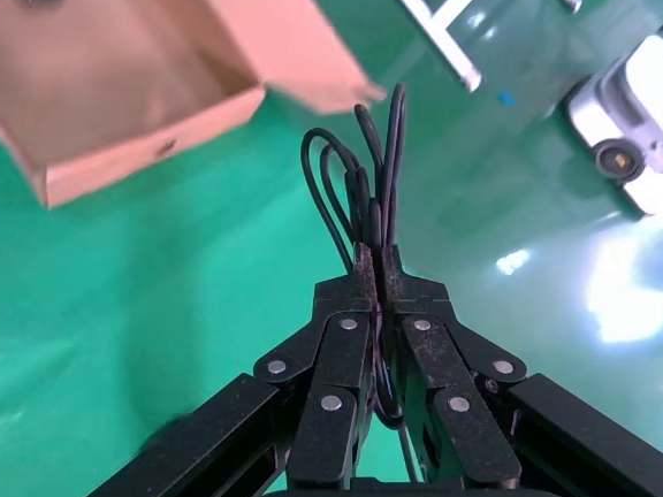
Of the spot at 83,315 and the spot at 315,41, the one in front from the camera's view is the spot at 83,315.
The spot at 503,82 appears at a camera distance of 1.767 m.
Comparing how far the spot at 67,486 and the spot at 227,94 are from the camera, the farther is the spot at 227,94.
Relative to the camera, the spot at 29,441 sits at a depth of 0.299 m.
